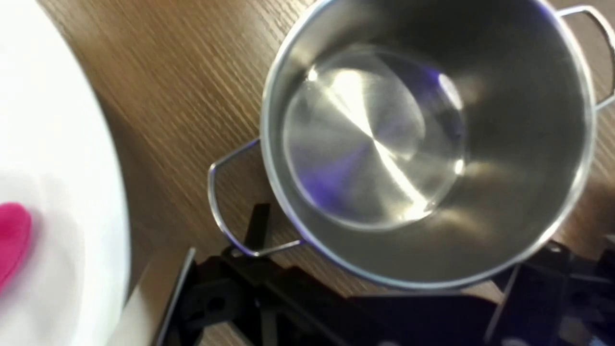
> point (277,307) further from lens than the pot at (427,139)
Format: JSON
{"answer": false}
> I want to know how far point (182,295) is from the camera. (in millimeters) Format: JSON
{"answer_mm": 95}
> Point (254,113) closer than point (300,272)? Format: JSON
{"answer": false}
